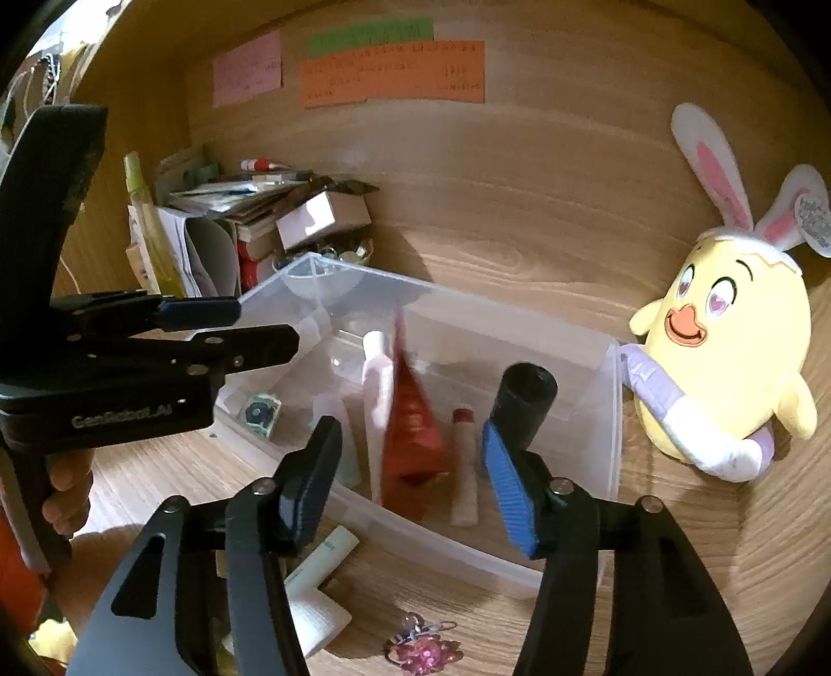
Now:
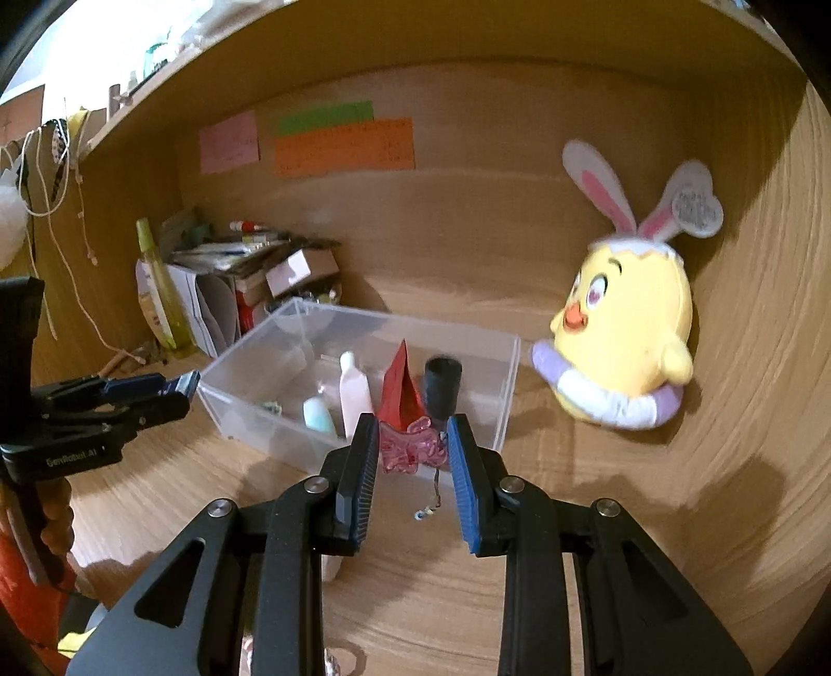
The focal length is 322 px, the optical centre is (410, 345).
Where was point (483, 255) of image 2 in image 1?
[561, 223]
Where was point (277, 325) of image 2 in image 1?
[286, 286]
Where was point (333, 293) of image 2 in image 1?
[361, 250]
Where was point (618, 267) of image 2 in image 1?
[747, 272]
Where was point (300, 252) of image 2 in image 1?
[323, 196]
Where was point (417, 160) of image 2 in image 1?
[487, 92]
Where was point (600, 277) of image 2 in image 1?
[726, 280]
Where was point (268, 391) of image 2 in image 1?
[267, 374]
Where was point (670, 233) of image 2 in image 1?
[791, 243]
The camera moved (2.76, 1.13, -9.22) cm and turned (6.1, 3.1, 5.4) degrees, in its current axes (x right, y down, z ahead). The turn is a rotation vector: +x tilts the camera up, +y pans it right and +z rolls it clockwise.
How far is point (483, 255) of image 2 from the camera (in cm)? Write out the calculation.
Match in image 1: (561, 223)
Lens distortion: too large to triangulate
Depth ≈ 36.8 cm
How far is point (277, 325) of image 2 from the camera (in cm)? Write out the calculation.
Match in image 1: (286, 286)
Lens distortion: too large to triangulate
Depth ≈ 33.5 cm
